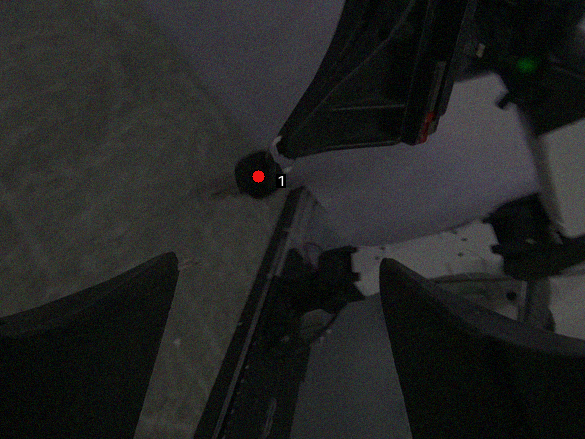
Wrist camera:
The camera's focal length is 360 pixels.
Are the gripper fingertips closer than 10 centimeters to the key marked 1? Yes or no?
yes
